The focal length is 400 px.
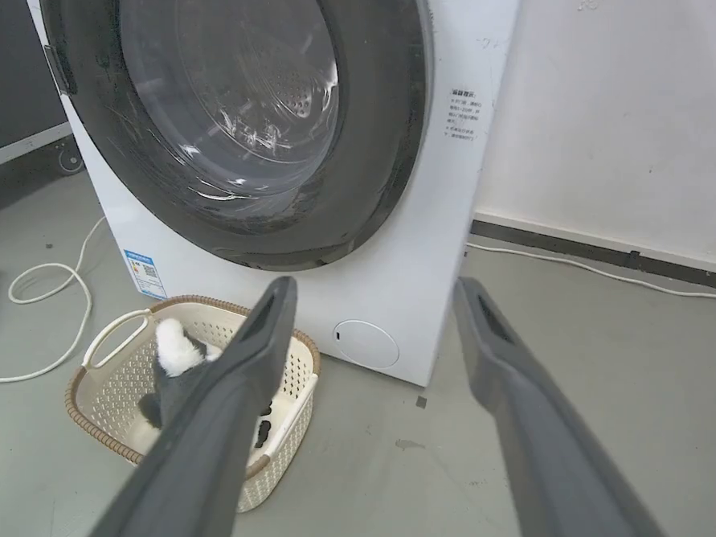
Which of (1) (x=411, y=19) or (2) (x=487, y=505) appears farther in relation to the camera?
(2) (x=487, y=505)

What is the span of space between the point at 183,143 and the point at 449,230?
39.3cm

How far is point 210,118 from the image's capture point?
0.551 metres

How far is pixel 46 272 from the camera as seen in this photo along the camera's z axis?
2.996 feet

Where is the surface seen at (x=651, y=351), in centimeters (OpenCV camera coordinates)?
(58.5, 16.6, 76.7)

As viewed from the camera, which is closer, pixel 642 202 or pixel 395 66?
pixel 395 66

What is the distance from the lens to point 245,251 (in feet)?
1.795

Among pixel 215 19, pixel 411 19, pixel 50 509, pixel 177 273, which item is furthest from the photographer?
pixel 177 273

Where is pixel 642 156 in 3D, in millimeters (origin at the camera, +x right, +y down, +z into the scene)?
(604, -238, 814)

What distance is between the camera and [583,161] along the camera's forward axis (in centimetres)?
86.4

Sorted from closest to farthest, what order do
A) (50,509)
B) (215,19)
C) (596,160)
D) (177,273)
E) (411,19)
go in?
(411,19)
(215,19)
(50,509)
(177,273)
(596,160)

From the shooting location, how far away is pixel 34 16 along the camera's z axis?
0.500 m

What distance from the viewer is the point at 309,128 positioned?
1.637 feet

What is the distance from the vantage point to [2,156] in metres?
1.049

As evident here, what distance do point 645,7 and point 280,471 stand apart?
38.32 inches

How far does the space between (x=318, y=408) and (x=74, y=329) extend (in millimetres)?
517

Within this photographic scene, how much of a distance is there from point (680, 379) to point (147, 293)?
104.7 centimetres

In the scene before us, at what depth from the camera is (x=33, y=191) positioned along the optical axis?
1214 mm

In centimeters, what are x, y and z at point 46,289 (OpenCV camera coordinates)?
(-68.5, 4.7, 86.5)

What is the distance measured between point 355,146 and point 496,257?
2.287 feet

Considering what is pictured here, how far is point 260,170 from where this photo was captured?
21.77 inches

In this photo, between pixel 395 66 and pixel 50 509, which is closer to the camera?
pixel 395 66

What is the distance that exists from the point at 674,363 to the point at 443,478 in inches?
20.86
